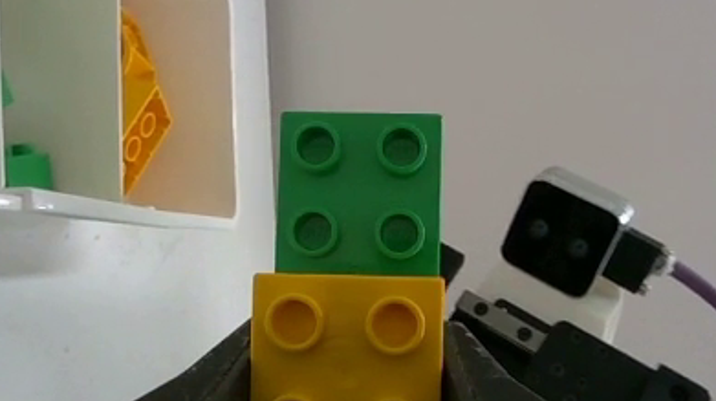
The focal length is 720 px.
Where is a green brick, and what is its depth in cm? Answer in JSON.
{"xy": [359, 173], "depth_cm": 13.8}
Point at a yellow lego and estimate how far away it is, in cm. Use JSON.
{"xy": [347, 346], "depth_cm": 12.3}
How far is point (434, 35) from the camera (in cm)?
85.4
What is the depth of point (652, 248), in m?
0.284
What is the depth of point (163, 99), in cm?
37.7
